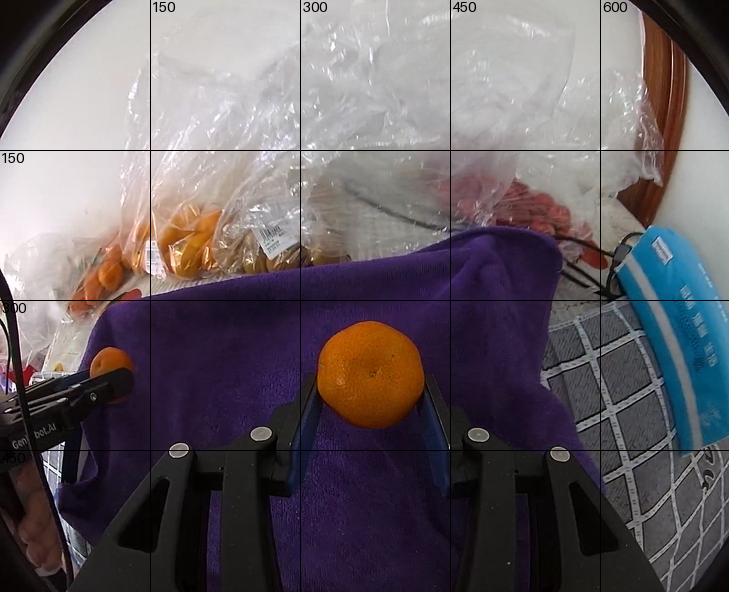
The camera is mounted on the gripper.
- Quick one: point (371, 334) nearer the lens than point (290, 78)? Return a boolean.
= True
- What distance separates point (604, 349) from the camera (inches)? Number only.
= 5.3
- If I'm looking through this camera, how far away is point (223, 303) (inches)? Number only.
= 6.9
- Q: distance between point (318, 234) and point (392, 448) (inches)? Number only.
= 5.7
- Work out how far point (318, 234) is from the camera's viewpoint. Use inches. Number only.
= 7.5
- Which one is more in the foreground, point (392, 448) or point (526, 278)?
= point (392, 448)
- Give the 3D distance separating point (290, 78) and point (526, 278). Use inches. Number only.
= 8.2
